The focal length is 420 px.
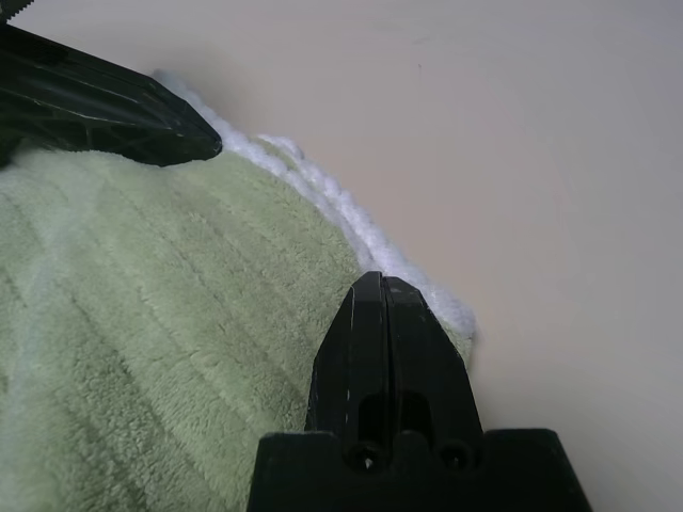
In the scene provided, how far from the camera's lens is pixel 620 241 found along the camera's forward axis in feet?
0.514

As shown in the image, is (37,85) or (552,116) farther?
(552,116)

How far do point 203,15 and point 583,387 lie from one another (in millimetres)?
257

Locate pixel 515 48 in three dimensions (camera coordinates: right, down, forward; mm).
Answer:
(100, -117, 234)

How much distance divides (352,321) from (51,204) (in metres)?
0.106

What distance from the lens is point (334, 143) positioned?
0.179 metres

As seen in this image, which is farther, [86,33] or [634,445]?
[86,33]

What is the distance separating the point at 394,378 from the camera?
80mm

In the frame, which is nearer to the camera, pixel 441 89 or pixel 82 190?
pixel 82 190

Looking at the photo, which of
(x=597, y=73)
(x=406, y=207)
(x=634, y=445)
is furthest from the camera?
(x=597, y=73)

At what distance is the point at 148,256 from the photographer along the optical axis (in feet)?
0.396

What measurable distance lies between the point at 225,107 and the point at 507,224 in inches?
5.17

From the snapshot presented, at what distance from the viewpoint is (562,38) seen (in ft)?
0.796

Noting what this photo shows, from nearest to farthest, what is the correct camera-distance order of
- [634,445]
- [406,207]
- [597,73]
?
1. [634,445]
2. [406,207]
3. [597,73]

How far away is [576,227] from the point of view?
0.160 meters

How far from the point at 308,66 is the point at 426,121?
69mm

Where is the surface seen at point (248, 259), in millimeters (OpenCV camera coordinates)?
(-26, 1, 126)

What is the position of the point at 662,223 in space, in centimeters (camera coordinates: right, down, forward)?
(12.7, -1.3, 16.3)

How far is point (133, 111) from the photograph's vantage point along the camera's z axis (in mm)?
149

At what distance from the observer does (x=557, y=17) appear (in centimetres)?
25.8

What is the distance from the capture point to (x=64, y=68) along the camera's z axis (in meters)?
0.145

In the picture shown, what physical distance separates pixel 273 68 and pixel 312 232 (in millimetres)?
117

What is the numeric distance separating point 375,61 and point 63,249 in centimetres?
17.1
